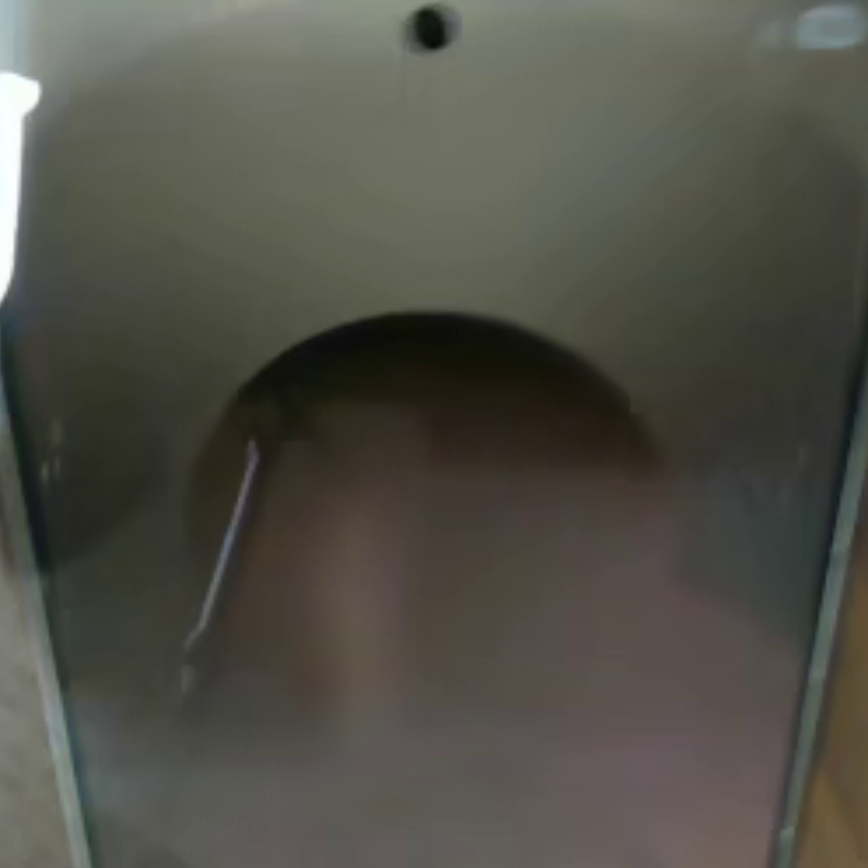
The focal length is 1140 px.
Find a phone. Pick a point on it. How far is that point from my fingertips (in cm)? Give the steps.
Where the fingertips would meet: at (403, 775), depth ~ 9.5 cm
Phone: at (456, 215), depth ~ 9.9 cm
Forward = object depth - fingertip depth = 9.9 - 9.5 = 0.4 cm
Right of the fingertips ~ 0.5 cm
Down from the fingertips ~ -4.7 cm
Distance = sqrt(forward**2 + right**2 + down**2) = sqrt(0.4**2 + 0.5**2 + (-4.7)**2) = 4.7 cm
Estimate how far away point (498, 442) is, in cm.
11.0
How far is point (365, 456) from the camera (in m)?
0.110
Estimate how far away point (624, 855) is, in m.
0.136
